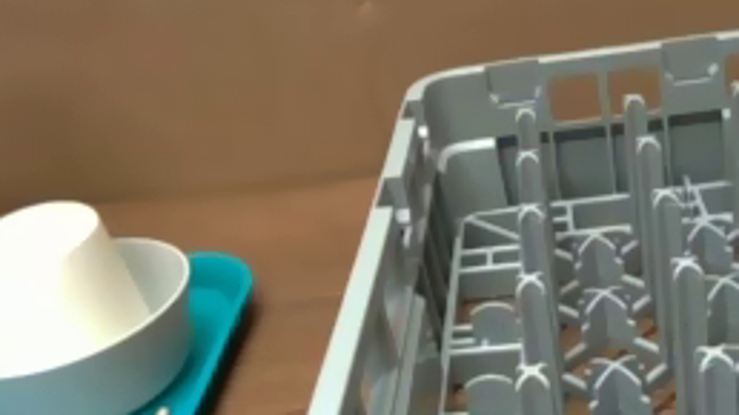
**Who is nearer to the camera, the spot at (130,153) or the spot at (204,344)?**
the spot at (204,344)

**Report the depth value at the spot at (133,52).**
Roughly 65.2 centimetres.

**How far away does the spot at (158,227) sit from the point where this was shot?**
Roughly 64.8 centimetres.

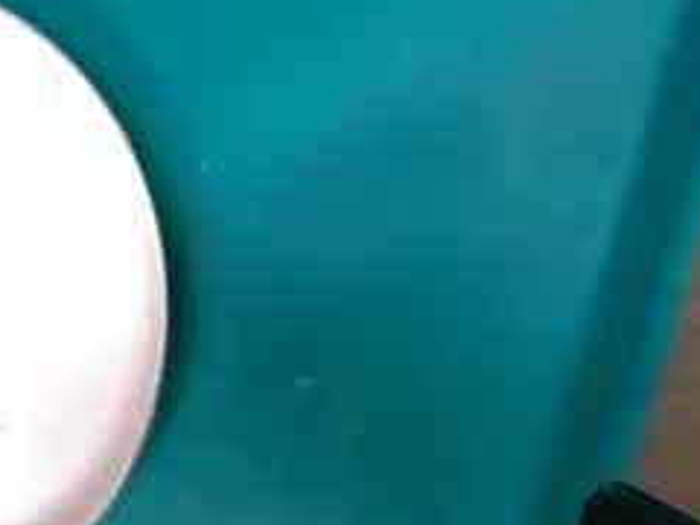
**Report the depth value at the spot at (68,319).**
Roughly 26.4 centimetres.

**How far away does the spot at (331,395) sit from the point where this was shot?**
Roughly 26.3 centimetres.

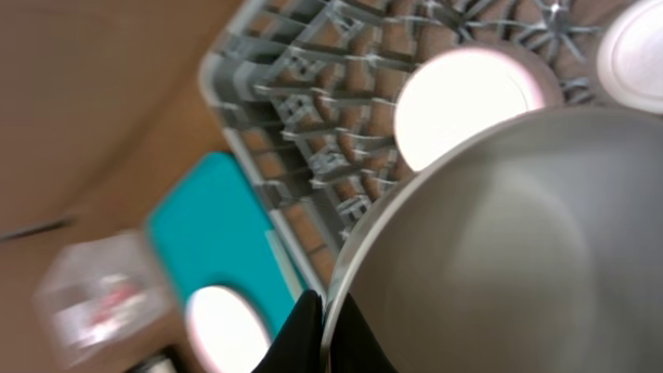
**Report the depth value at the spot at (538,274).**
Roughly 13.6 centimetres.

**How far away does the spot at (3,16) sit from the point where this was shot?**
Roughly 31.1 centimetres.

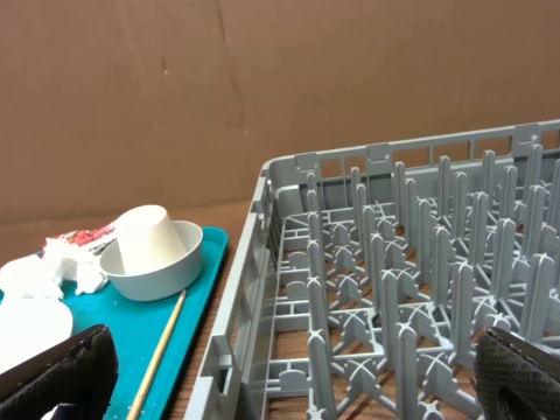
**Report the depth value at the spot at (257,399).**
Roughly 25.4 centimetres.

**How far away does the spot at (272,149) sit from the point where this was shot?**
Roughly 61.0 centimetres.

